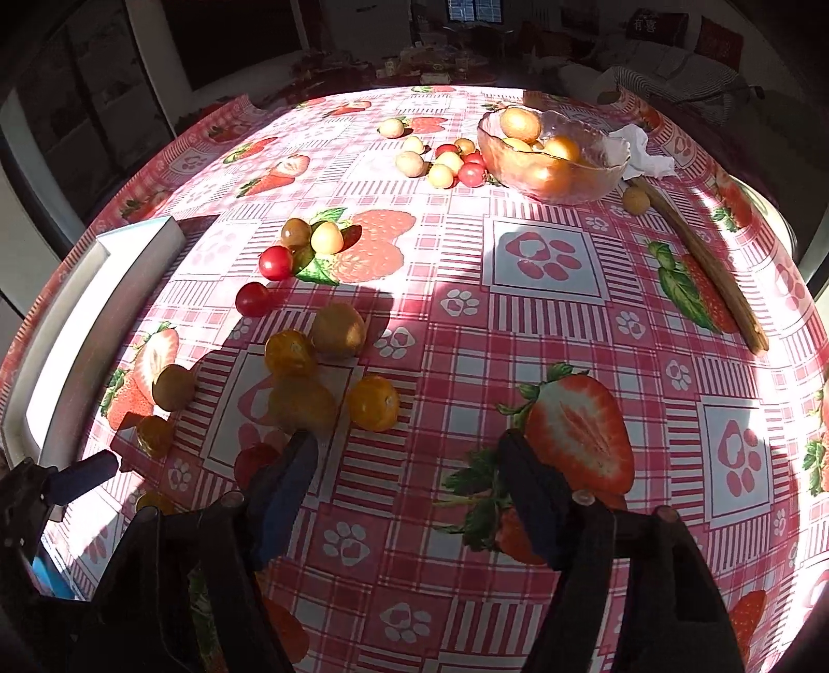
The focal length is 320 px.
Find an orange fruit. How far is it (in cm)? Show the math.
Pixel: (372, 400)
Edges: (373, 375), (373, 431)
Apparent span = 431 - 375 = 56 px
Real span ≈ 2.2 cm
Distance from the camera = focal length · real span / apparent span = 320 · 2.2 / 56 = 12.6 cm
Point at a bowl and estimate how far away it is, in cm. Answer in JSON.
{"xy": [548, 178], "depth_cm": 17.4}
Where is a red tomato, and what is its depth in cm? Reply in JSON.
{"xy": [274, 262], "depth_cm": 17.2}
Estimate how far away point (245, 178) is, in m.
0.295
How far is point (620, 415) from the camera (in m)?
0.118
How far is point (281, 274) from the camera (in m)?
0.177
